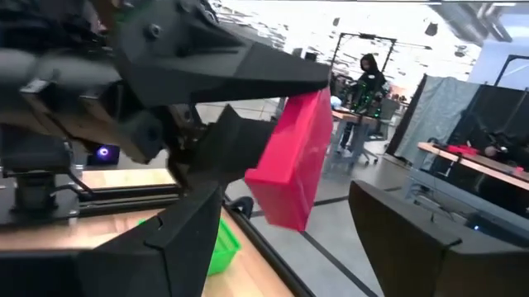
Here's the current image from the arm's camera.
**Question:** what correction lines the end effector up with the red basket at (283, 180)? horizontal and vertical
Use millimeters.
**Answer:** Left 4 mm and up 17 mm.

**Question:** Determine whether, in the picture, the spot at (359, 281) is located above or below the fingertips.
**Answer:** Below.

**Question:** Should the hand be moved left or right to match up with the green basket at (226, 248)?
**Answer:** Left.

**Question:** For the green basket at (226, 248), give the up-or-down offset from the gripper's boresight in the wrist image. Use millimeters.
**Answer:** Down 286 mm.

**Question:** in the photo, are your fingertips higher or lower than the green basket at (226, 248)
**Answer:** Higher.

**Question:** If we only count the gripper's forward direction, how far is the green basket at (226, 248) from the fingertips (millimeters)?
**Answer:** 290 mm.

